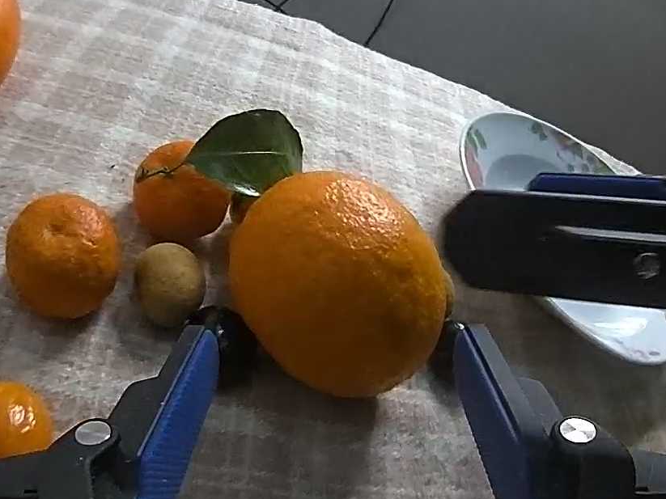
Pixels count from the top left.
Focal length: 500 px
Question: To widen the gap between the yellow-green fruit seen at [166, 276] and the large orange seen at [337, 276] by nudging only the large orange seen at [337, 276], which side of the large orange seen at [337, 276] do you touch, left or right, in the camera's view?
Answer: left

Question: When the large orange seen at [337, 276] is pulled away from the yellow-green fruit seen at [166, 276], which side of the large orange seen at [337, 276] goes last, left or right?
Answer: left

Question: Would the large orange seen at [337, 276] fit inside a box that only just holds the yellow-green fruit seen at [166, 276]?
Answer: no

